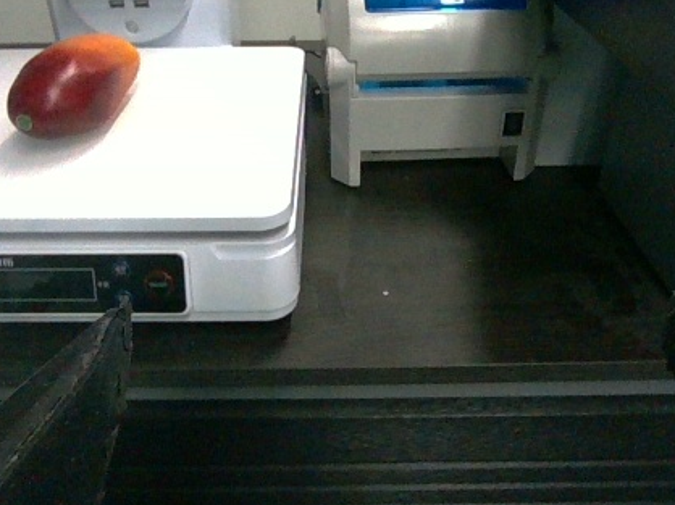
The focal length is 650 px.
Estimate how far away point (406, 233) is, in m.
0.495
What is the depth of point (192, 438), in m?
0.395
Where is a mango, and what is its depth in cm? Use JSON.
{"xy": [71, 84], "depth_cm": 40.7}
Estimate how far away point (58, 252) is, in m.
0.356
